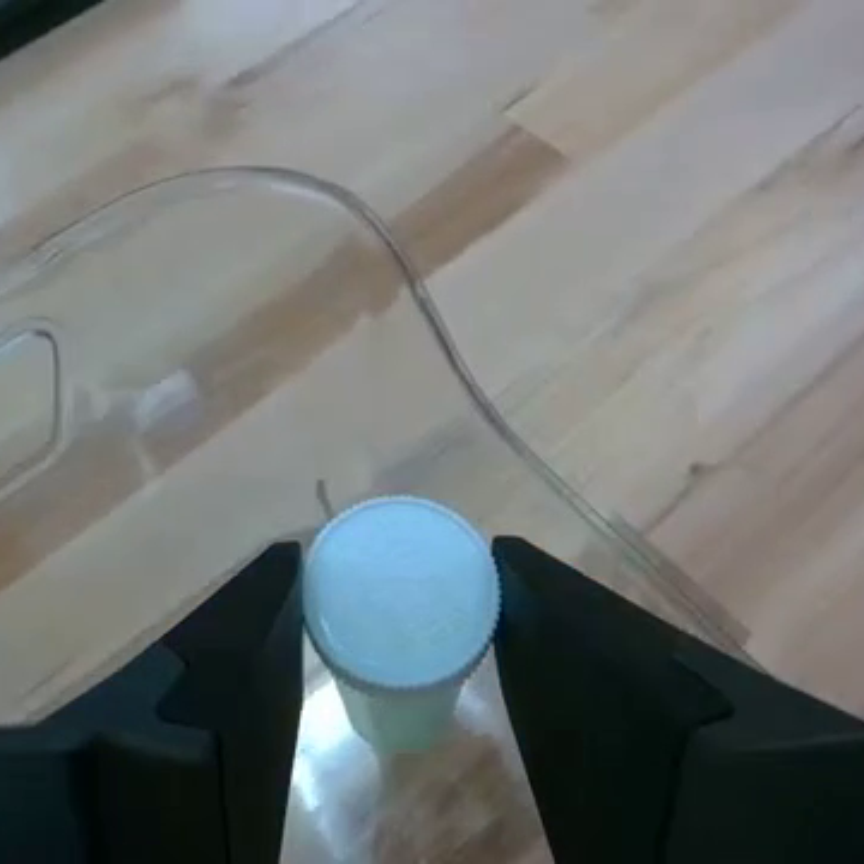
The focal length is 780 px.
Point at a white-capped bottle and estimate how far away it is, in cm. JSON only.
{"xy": [397, 608], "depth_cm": 9.2}
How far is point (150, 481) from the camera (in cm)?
22.0
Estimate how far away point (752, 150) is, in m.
0.25
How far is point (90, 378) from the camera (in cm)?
24.1
